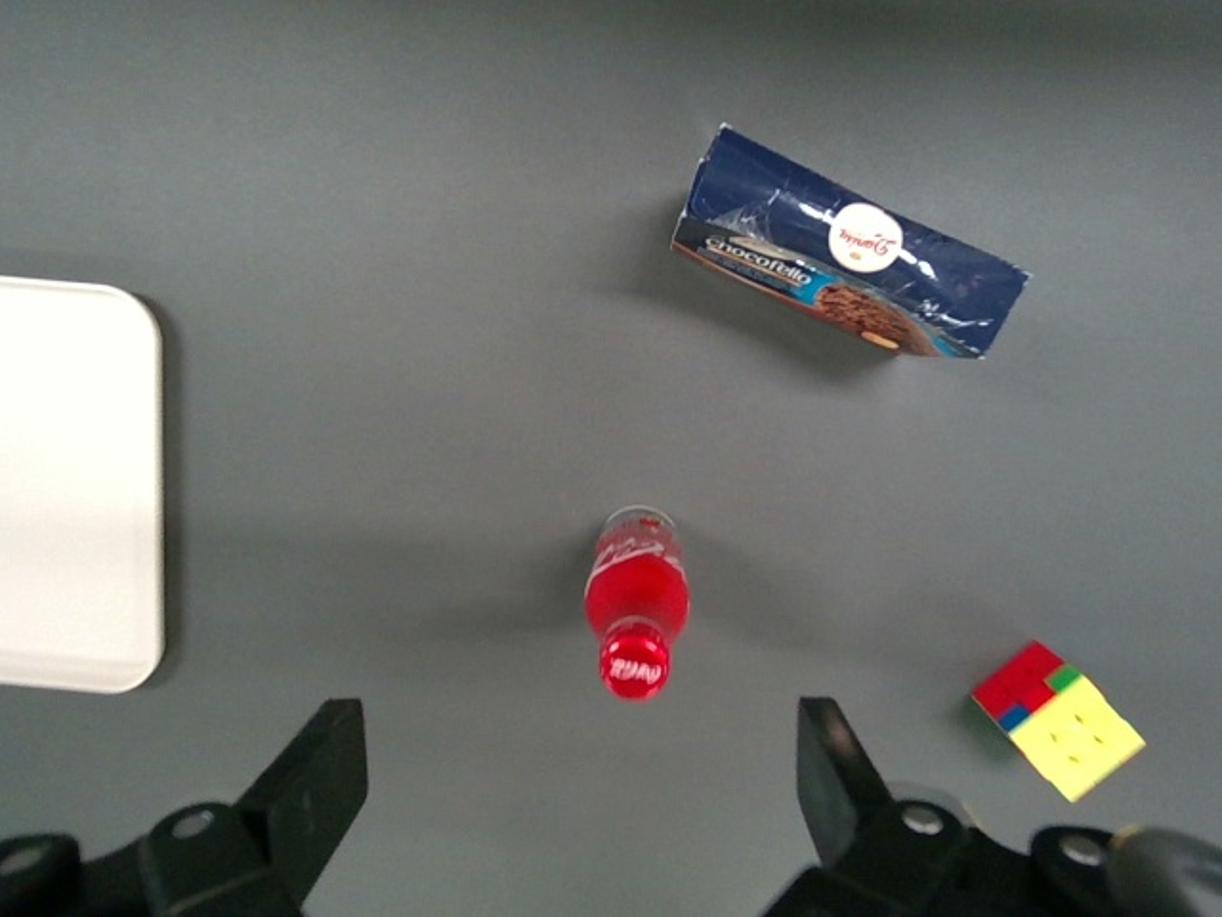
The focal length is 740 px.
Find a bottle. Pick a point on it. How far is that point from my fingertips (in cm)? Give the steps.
Where the fingertips would meet: pixel (574, 712), depth ≈ 15.5 cm
Bottle: pixel (638, 600), depth ≈ 33.8 cm
Ahead = object depth − fingertip depth = 33.8 − 15.5 = 18.3 cm
Right of the fingertips ≈ 1.8 cm
Down from the fingertips ≈ 1.2 cm
Distance = √(ahead² + right² + down²) = √(18.3² + 1.8² + 1.2²) = 18.4 cm
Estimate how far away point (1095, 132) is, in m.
0.431
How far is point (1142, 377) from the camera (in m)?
0.450
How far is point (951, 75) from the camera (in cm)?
42.8
